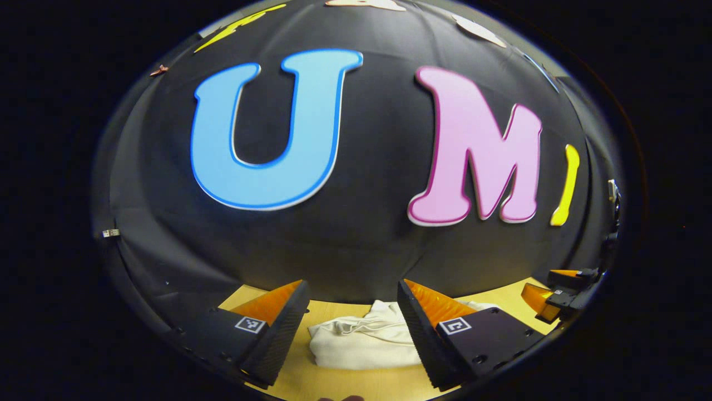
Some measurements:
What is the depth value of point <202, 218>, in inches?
Estimated at 11.8 in.
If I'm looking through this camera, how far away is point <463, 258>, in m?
0.326 m or so.
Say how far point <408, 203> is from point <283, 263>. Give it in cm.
~29.2 cm
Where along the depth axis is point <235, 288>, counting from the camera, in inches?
Roughly 16.5 in from the viewpoint.
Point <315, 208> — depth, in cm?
It's about 28.8 cm away.
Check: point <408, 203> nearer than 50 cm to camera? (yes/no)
Yes
